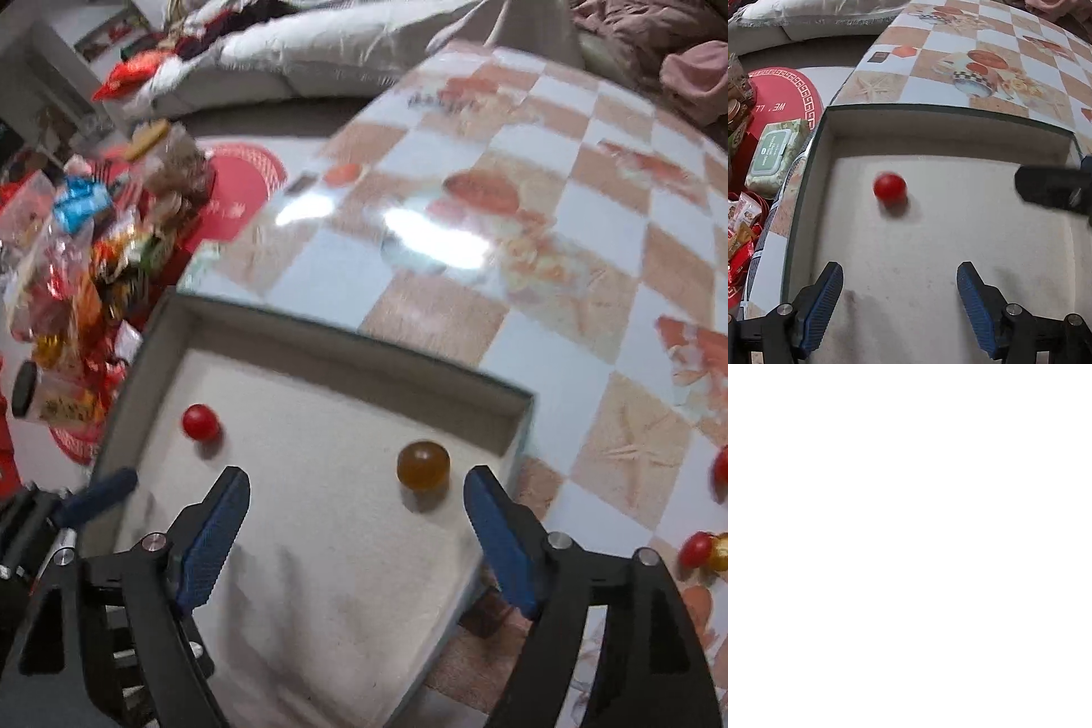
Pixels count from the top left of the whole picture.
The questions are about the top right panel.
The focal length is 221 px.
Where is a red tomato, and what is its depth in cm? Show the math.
Position in the image: (889, 188)
Edge pixels: (873, 190), (907, 190)
Span in the image = 907 - 873 = 34 px
Actual span: about 2.2 cm
Distance = focal length * actual span / span in the image = 221 * 2.2 / 34 = 14.3 cm
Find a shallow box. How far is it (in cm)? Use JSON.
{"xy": [944, 112], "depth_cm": 14.8}
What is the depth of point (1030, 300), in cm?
12.7
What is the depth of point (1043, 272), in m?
0.133
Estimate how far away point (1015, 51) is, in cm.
22.4
